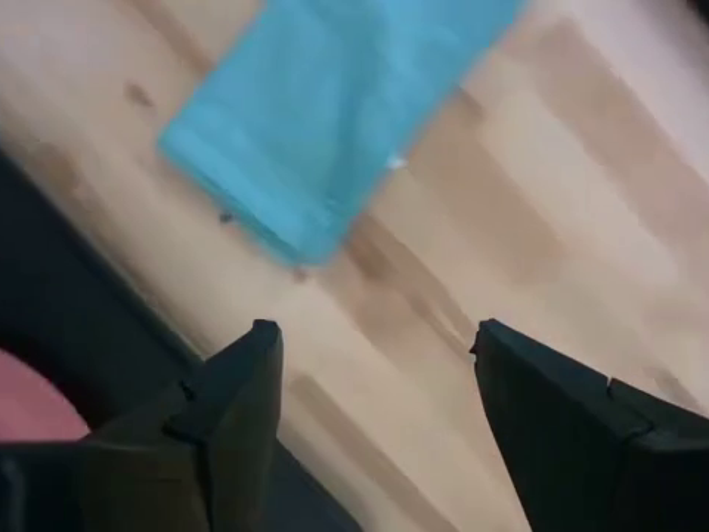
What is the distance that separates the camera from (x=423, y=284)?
30.4 cm

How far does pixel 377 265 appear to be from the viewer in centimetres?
30.3

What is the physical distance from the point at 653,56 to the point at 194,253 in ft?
0.987

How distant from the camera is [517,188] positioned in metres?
0.295

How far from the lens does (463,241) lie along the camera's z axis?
0.984ft

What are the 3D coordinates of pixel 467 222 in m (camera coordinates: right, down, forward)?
(0.069, -0.027, 0.298)

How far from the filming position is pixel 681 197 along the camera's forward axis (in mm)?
294

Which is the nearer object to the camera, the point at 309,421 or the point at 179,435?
the point at 179,435

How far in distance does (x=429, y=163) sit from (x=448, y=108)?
0.112 feet

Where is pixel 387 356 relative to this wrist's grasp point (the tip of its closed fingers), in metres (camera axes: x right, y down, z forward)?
(0.013, 0.040, 0.202)

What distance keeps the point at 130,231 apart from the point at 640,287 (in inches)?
12.70

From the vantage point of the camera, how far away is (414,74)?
0.938 ft

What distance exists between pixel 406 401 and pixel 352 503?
8.1 centimetres

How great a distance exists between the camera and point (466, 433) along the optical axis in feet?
1.040

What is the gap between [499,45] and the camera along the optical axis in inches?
11.16

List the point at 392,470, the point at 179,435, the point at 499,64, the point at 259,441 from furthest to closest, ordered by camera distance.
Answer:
the point at 392,470, the point at 499,64, the point at 259,441, the point at 179,435

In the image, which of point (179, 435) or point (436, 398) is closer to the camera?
point (179, 435)

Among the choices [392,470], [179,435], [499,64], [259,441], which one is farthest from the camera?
[392,470]

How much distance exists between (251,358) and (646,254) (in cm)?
29.3

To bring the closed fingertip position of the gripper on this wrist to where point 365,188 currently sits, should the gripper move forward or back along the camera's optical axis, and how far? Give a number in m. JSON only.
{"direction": "forward", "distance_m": 0.186}

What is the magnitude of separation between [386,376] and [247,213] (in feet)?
0.446

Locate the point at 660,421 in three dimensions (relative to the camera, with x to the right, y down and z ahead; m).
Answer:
(0.040, 0.020, 0.063)

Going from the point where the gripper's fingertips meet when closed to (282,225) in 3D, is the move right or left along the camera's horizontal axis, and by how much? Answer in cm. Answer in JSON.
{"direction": "left", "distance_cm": 5.2}

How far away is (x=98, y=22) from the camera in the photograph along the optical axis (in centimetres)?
28.6

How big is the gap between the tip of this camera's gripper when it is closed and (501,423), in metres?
0.029

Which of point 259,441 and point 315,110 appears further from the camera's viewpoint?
point 315,110

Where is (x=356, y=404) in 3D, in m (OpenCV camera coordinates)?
(0.001, 0.090, 0.316)
